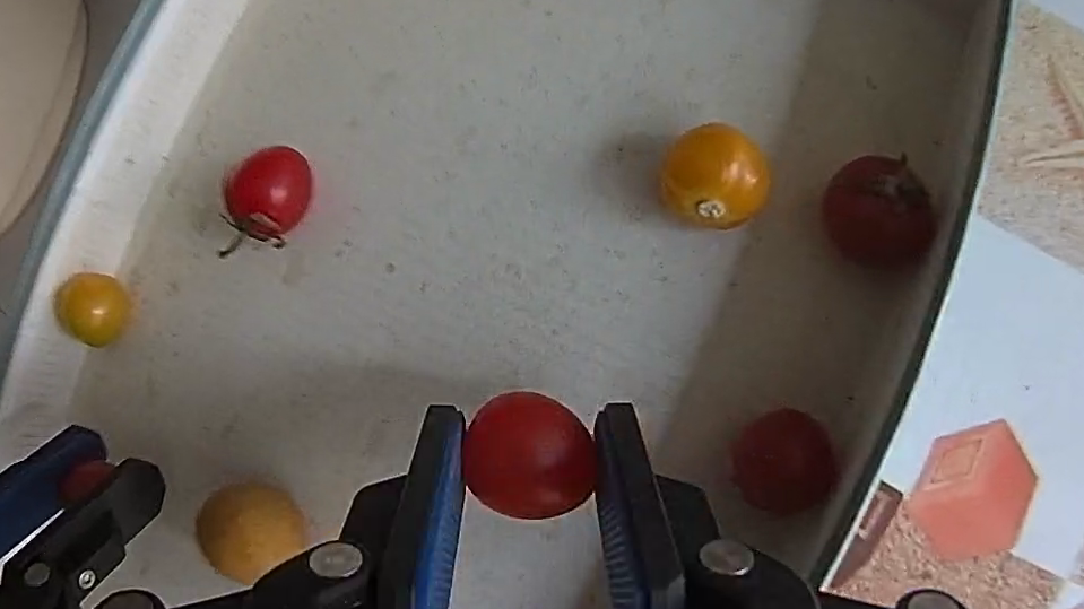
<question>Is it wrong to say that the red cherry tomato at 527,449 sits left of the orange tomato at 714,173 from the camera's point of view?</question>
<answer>no</answer>
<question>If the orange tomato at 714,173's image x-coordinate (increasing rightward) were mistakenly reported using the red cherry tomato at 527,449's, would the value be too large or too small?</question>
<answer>too small</answer>
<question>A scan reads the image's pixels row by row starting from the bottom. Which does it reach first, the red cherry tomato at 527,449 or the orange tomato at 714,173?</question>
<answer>the red cherry tomato</answer>
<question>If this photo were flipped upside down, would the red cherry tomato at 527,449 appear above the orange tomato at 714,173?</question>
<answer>yes</answer>
